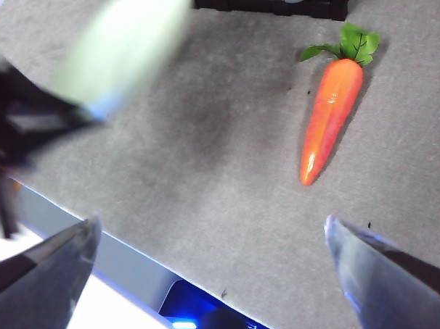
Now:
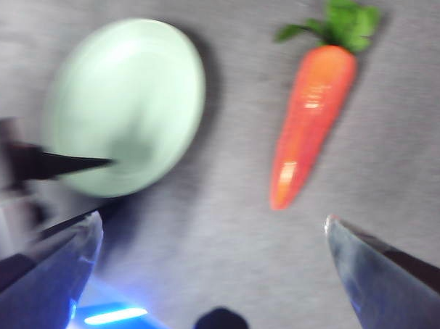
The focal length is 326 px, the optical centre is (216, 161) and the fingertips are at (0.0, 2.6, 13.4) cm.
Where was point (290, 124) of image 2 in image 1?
[313, 117]
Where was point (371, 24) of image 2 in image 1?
[374, 45]
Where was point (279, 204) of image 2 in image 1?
[307, 180]
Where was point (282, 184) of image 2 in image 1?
[310, 164]
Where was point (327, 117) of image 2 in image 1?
[344, 111]
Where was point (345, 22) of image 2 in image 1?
[354, 43]
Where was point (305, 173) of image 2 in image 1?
[327, 156]
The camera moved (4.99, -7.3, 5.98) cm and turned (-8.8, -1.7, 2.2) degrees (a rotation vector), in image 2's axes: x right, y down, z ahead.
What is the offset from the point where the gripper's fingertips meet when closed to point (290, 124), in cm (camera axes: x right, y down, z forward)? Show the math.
In image 1: (313, 117)
Lens distortion: small
Without the rotation = (313, 117) rotated by (8.8, 1.7, -2.2) degrees = (324, 60)
Disparity in y = 60 - 124 = -64 px
Pixels from centre = 60 - 161 = -101 px
Depth = (focal length × move down - pixels from centre × move ahead) / disparity = (326 × (-7.3) - (-101) × 5.98) / (-64) = (-2379.8 - (-603.98)) / (-64) = -1775.82 / (-64) = 27.7 cm
Right of the camera = (x - centre x) × depth / focal length = (290 - 216) × 27.7 / 326 = 6.3 cm
Down from the camera = (y - centre y) × depth / focal length = (124 - 161) × 27.7 / 326 = -3.1 cm
From the fingertips = (right, down, depth) - fingertips = (6.3, -3.1, 27.7) - (0.0, 2.6, 13.4) = (6.3, -5.7, 14.3) cm
Between the fingers? no
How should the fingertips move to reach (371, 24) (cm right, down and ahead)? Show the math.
In image 1: (374, 45)
Lens distortion: small
Without the rotation = (374, 45) rotated by (8.8, 1.7, -2.2) degrees = (392, -25)
Disparity in y = -25 - 24 = -49 px
Pixels from centre = -25 - 161 = -186 px
Depth = (focal length × move down - pixels from centre × move ahead) / disparity = (326 × (-7.3) - (-186) × 5.98) / (-49) = (-2379.8 - (-1112.28)) / (-49) = -1267.52 / (-49) = 25.9 cm
Right of the camera = (x - centre x) × depth / focal length = (371 - 216) × 25.9 / 326 = 12.3 cm
Down from the camera = (y - centre y) × depth / focal length = (24 - 161) × 25.9 / 326 = -10.9 cm
From the fingertips = (right, down, depth) - fingertips = (12.3, -10.9, 25.9) - (0.0, 2.6, 13.4) = (12.3, -13.5, 12.5) cm
Between the fingers? no
